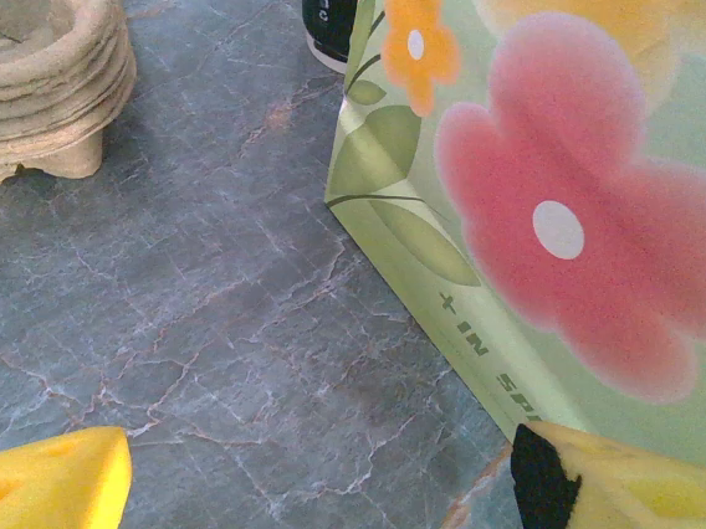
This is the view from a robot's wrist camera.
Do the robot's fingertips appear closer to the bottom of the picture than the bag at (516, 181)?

Yes

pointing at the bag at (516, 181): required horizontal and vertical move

Right 0.041 metres, up 0.044 metres

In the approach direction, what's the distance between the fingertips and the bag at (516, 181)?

About 0.030 metres

